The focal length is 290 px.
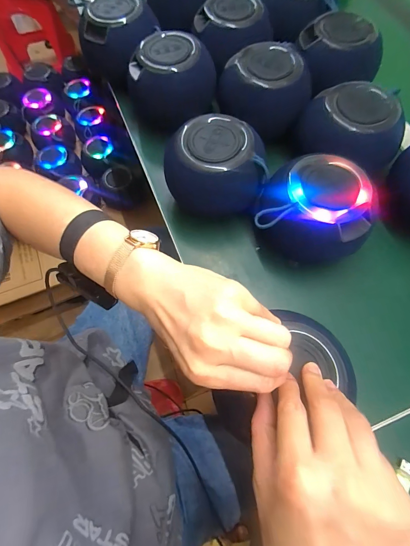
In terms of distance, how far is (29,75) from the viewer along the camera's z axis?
1007 millimetres

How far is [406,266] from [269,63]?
0.335 metres

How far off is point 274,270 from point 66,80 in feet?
3.640

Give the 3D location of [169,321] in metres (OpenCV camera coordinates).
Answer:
(-0.027, 0.037, 0.221)

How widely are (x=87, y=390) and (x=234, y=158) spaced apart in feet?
1.158

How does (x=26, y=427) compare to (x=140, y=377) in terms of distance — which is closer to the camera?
(x=26, y=427)

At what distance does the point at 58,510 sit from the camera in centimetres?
23.5

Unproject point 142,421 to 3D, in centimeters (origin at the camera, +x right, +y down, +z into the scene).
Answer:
(-9.0, 21.4, 41.9)

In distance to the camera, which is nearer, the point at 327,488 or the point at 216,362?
the point at 327,488

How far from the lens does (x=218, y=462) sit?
19.23 inches

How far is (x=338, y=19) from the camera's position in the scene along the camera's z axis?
446 mm

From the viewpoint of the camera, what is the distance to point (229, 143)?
34.7cm

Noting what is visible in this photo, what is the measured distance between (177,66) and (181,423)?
59.2 centimetres

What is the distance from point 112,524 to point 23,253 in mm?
786

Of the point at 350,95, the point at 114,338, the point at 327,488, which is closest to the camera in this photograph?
the point at 327,488

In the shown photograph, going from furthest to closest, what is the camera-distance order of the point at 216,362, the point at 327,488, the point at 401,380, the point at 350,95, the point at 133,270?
the point at 350,95
the point at 401,380
the point at 133,270
the point at 216,362
the point at 327,488

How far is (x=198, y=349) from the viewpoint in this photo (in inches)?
7.83

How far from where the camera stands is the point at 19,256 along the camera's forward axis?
2.768 ft

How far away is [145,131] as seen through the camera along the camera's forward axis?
1.633ft

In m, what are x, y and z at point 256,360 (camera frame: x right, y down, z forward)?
(0.035, 0.059, 0.197)

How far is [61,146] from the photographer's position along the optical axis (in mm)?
878

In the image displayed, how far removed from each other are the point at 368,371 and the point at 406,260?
0.536 ft

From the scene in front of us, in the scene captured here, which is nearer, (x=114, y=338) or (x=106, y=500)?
(x=106, y=500)
